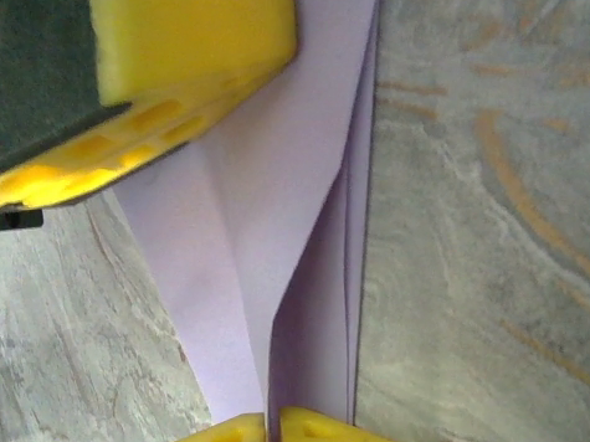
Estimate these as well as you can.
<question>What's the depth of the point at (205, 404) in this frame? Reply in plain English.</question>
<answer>Close to 11.9 cm.</answer>
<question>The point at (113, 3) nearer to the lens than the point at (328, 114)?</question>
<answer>yes</answer>
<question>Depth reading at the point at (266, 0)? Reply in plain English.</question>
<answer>It's about 8.5 cm away.</answer>
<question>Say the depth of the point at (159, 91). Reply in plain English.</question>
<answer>It's about 7.2 cm away.</answer>
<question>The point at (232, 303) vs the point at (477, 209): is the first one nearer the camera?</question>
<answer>no</answer>
